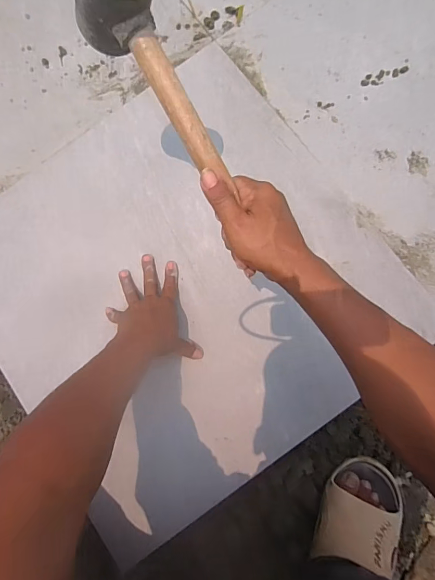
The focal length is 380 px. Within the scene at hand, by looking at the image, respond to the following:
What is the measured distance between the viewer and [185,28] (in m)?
0.635

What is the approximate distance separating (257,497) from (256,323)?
0.851 feet

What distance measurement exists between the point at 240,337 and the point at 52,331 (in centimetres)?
29.4

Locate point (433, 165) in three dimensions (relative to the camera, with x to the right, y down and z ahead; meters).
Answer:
(0.328, -0.190, 0.588)

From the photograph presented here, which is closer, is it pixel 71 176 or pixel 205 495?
pixel 205 495

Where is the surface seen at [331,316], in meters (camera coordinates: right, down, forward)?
(0.098, 0.022, 0.335)

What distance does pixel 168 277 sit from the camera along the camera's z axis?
0.587 metres

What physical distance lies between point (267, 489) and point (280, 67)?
66.2 centimetres

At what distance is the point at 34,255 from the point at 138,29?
1.326 feet

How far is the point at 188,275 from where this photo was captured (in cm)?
59.8

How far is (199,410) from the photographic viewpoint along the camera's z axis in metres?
0.579

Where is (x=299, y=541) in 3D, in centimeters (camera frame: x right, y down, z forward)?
(11.7, 36.0, 56.4)

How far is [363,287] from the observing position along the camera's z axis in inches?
22.62

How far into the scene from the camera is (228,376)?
58.0 cm

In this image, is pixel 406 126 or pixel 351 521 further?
pixel 406 126

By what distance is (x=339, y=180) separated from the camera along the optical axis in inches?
23.43

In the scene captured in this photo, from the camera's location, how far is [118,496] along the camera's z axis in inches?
22.00

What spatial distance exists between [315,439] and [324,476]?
0.052 m

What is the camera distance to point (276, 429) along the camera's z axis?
0.571 metres

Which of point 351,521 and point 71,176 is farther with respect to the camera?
point 71,176

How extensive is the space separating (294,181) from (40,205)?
0.417 metres
